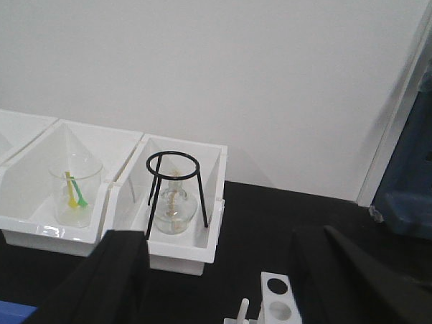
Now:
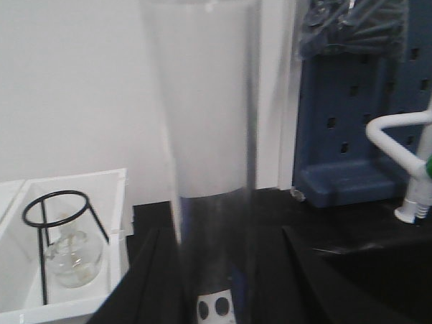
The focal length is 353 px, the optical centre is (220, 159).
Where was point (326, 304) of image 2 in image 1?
on the gripper
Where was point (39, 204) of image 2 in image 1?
[157, 157]
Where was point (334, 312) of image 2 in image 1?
on the gripper
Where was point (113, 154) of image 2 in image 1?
[216, 131]
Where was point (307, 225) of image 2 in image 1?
[379, 245]
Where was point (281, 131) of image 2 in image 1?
[377, 150]
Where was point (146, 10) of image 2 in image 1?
[287, 11]
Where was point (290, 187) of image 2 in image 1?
[369, 205]
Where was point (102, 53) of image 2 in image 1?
[236, 41]
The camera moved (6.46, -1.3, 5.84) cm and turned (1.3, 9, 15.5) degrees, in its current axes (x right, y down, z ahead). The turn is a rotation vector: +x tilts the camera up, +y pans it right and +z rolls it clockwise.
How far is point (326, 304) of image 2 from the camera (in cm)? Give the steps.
In image 1: it moves with the camera, so can't triangulate
Depth by eye: about 7.0 cm
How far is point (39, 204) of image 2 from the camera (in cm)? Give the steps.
In image 1: (157, 157)
Lens distortion: small
With the camera's turn undone = (157, 157) rotated by (-1.3, -9, -15.5) degrees = (101, 190)
Disparity in x = 101 - 39 = 62 px
Pixels from centre = 101 - 220 = -119 px
Depth = (focal length * move right - pixels from centre * move ahead) / disparity = (353 * 6.46 - (-119) * 5.84) / 62 = (2280.38 - (-694.96)) / 62 = 2975.34 / 62 = 48.0 cm
